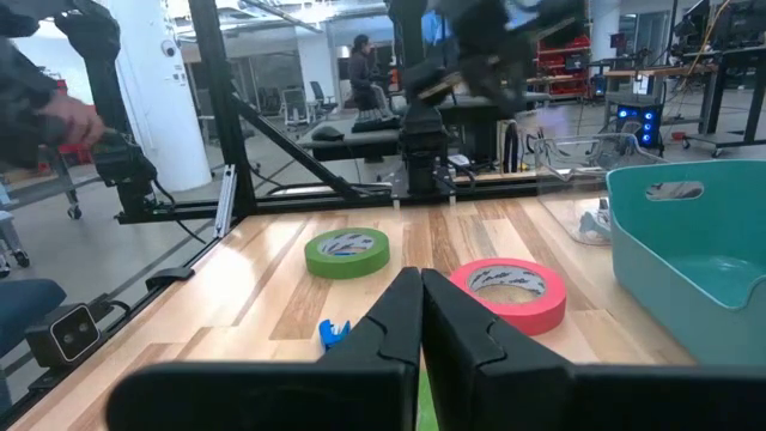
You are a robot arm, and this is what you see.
| tool-frame planar fingertip move to the pink tape roll at (535, 316) | 13.0 centimeters to the right, 15.8 centimeters down |
| the green tape roll at (347, 253) lateral offset from the gripper axis | 6.1 centimeters to the left |
| the pink tape roll at (535, 316) forward offset from the fingertips along the tool axis | 20.9 centimeters |
